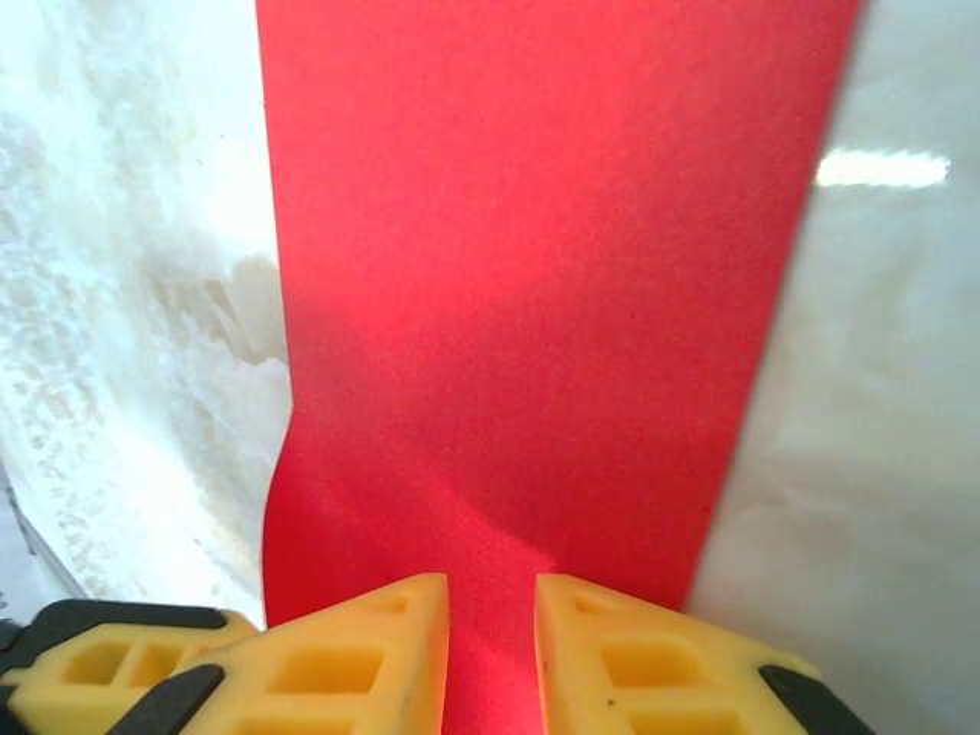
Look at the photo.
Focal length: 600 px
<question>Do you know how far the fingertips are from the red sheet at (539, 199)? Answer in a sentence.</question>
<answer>The red sheet at (539, 199) sits 6cm from the gripper's fingertips.</answer>
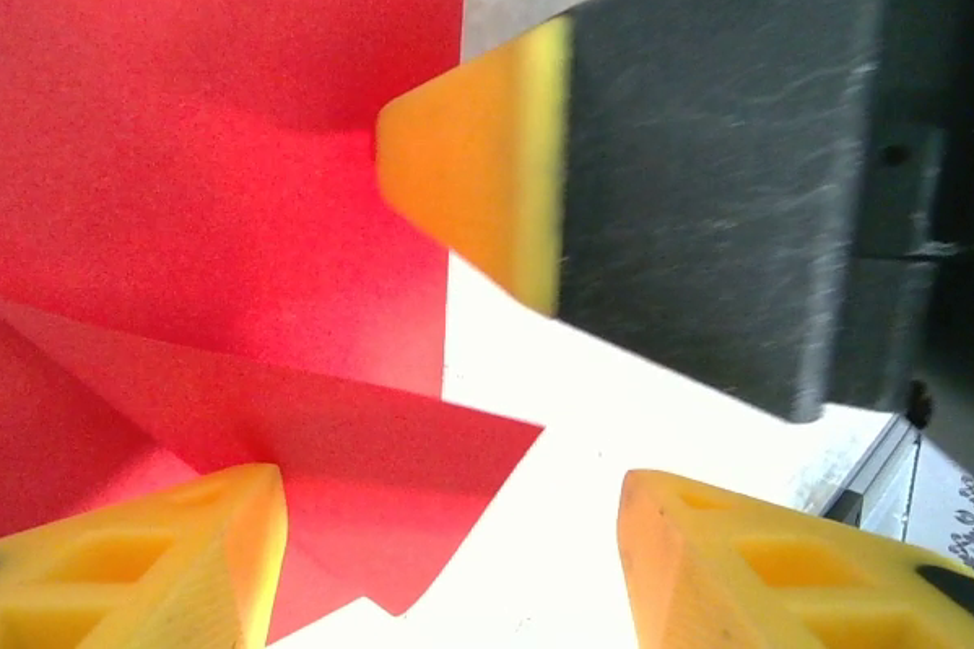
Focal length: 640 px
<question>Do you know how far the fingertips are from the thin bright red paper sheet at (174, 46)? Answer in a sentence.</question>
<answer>The thin bright red paper sheet at (174, 46) sits 8cm from the gripper's fingertips.</answer>
